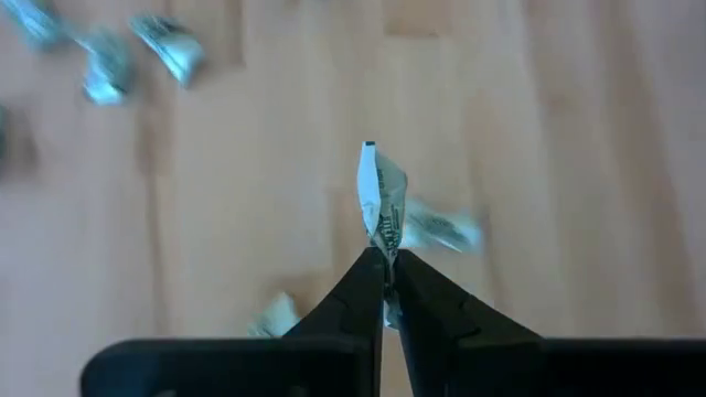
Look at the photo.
Q: Estimate depth: the crumpled sachet located at (382,206). Reply in plain English.
A: From the viewpoint of this photo, the crumpled sachet located at (382,206) is 108 mm away.
Q: Please compute the straight-line distance between the crumpled sachet located at (382,206) and the surface at (491,189). Reply in plain English.
A: The segment joining the crumpled sachet located at (382,206) and the surface at (491,189) has a length of 129 mm.
Q: Say the depth of the surface at (104,55). Reply in plain English.
A: The z-distance from the camera to the surface at (104,55) is 201 mm.
